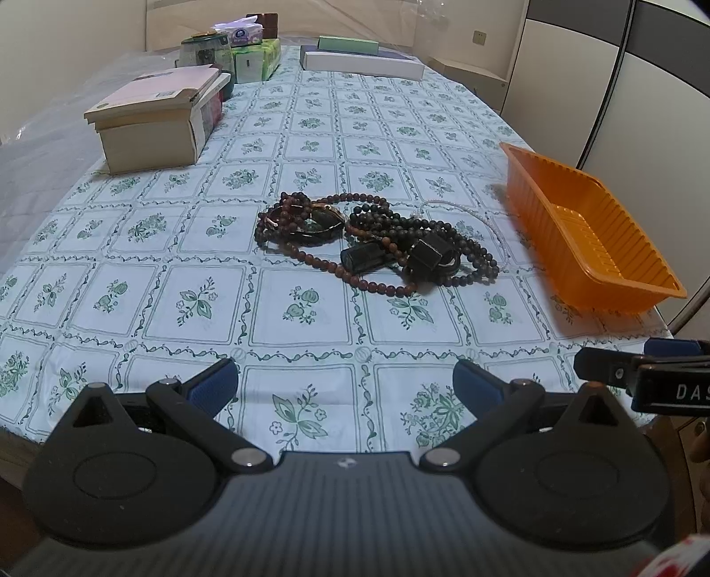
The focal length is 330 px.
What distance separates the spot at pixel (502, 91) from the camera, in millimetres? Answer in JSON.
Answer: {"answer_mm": 1510}
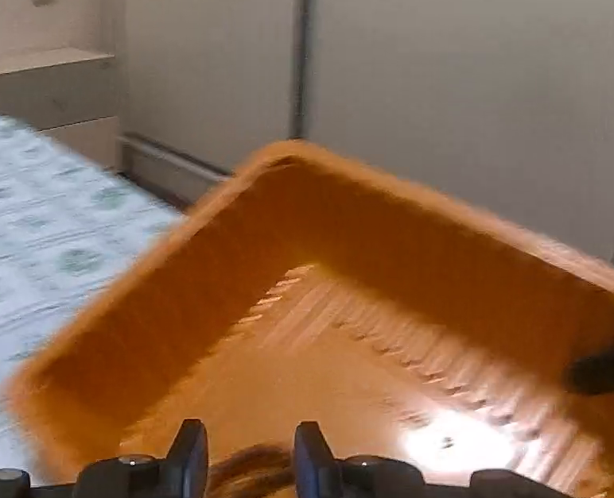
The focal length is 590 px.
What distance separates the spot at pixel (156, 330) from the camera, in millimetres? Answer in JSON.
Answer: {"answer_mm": 297}
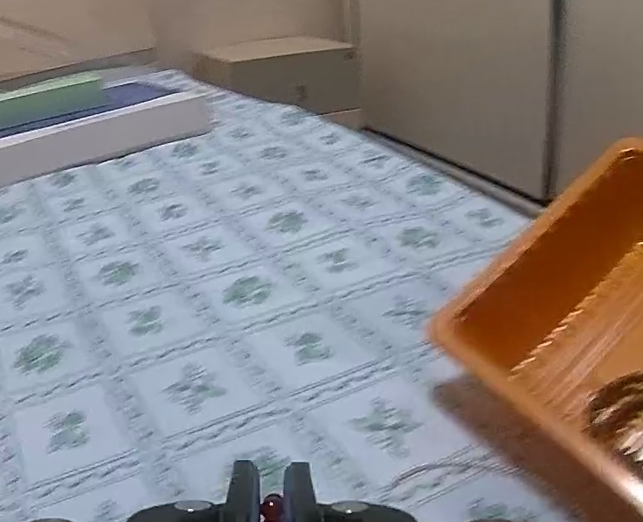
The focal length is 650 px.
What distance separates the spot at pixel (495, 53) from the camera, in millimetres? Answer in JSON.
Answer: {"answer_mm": 1624}
